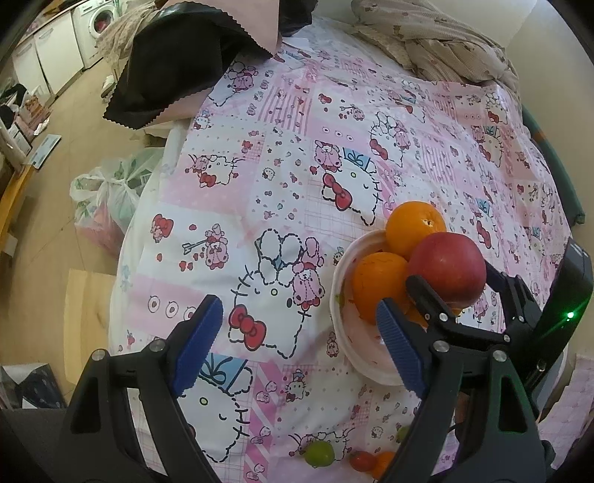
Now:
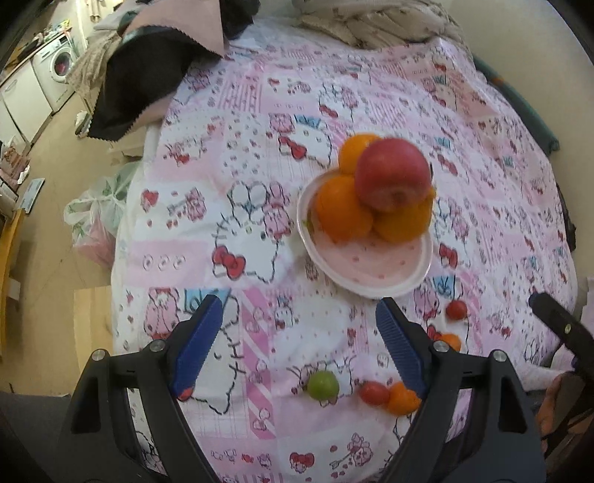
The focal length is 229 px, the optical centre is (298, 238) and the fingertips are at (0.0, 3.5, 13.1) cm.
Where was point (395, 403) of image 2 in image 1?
[379, 471]
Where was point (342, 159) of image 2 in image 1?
[391, 226]
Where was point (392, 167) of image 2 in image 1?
[454, 276]
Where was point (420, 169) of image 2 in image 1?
[478, 277]
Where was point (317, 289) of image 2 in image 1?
[334, 367]
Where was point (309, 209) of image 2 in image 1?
[345, 279]
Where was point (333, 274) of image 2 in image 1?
[355, 358]
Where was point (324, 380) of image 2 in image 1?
[321, 448]
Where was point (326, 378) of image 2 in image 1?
[323, 446]
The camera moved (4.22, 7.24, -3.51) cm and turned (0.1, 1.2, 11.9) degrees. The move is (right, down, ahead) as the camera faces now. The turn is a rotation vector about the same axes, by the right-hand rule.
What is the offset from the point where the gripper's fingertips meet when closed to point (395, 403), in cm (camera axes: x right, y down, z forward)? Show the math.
Same point in image 1: (379, 471)
Lens distortion: too large to triangulate
Estimated depth ≈ 18.4 cm
Right of the camera ≈ 10.6 cm
Down from the camera ≈ 18.0 cm
From the fingertips = (right, down, depth) - fingertips = (10.6, 18.0, 18.4) - (0.0, 3.5, 13.1) = (10.6, 14.5, 5.3) cm
Between the fingers? no
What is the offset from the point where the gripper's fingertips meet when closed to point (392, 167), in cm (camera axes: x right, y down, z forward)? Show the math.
Same point in image 1: (454, 276)
Lens distortion: too large to triangulate
Estimated depth ≈ 18.5 cm
Right of the camera ≈ 8.4 cm
Down from the camera ≈ -6.2 cm
From the fingertips = (right, down, depth) - fingertips = (8.4, -6.2, 18.5) - (0.0, 3.5, 13.1) = (8.4, -9.7, 5.4) cm
Between the fingers? no
